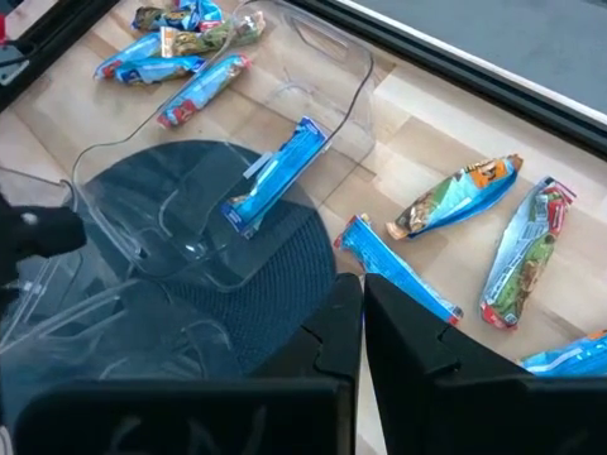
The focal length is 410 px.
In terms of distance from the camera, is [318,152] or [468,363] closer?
[468,363]

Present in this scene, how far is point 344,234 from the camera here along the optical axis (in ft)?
1.212

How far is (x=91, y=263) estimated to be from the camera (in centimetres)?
35.7

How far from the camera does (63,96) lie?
595 millimetres

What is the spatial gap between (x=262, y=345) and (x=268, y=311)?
0.031m

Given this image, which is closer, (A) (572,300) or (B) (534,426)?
(B) (534,426)

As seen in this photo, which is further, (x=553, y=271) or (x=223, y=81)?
(x=223, y=81)

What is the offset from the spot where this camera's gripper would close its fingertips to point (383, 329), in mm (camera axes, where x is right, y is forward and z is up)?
(-1, -26, -2)

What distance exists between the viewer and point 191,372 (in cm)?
38.7

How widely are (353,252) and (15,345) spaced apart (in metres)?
0.277

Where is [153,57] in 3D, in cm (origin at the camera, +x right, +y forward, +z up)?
(-19.1, 53.9, 21.9)

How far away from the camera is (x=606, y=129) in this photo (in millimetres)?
334

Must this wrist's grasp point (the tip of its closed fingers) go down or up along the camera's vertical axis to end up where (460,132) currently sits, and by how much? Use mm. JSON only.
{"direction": "up", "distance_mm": 112}

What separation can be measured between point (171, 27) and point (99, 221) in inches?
12.56

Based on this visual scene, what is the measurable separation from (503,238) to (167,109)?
399 millimetres

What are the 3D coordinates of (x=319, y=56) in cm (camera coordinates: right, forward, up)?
(2.0, 48.4, 20.2)

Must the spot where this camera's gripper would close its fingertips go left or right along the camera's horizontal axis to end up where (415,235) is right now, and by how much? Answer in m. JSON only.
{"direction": "right", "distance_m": 0.085}

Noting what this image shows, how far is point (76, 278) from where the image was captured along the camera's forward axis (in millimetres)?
354

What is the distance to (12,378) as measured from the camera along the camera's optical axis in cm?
43.2

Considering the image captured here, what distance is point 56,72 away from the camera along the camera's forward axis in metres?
0.622

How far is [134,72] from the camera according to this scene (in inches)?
21.21

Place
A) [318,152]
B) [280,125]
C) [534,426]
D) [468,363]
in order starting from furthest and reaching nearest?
[280,125] > [318,152] > [468,363] > [534,426]

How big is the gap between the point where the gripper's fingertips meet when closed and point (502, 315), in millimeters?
246

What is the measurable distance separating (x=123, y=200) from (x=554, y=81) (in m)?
1.365

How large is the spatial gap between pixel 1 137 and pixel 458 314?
0.644 metres

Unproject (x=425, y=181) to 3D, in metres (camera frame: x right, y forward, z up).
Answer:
(0.117, 0.386, 0.044)

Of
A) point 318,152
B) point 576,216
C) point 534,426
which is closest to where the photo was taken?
point 534,426
